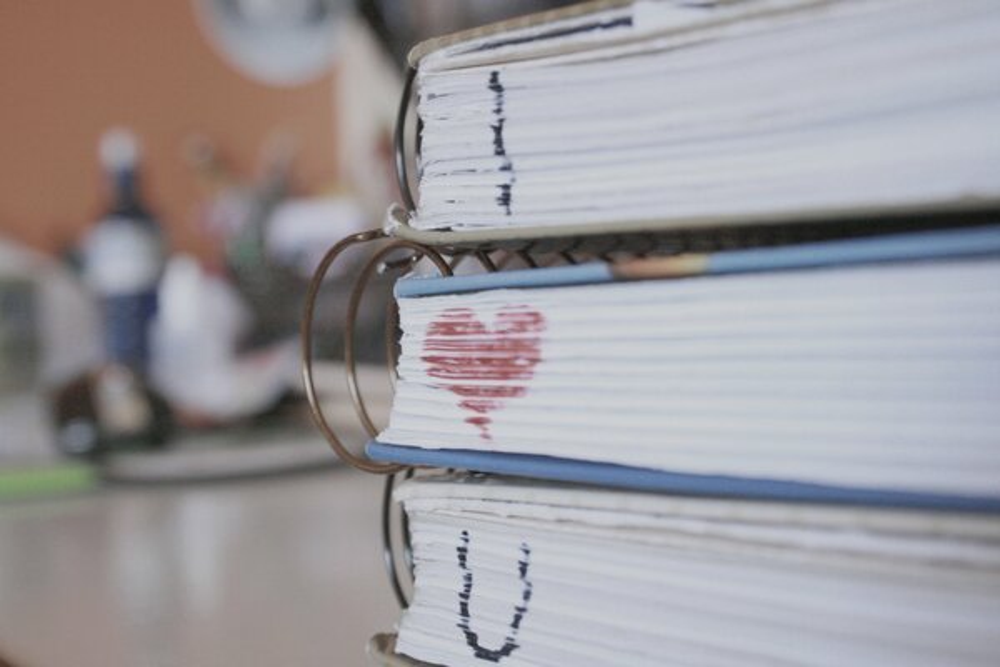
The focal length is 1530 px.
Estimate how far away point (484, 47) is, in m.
0.509
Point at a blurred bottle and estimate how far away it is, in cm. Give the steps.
Location: (124, 309)
Edge pixels: (117, 446), (127, 132)
Size in pixels = √((127 - 117)² + (446 - 132)²) = 314 px
Real size ≈ 23.0 cm
Distance = focal length · real size / size in pixels = 1530 · 23.0 / 314 = 112.1 cm
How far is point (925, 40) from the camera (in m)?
0.463
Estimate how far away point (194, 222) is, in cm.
129.8
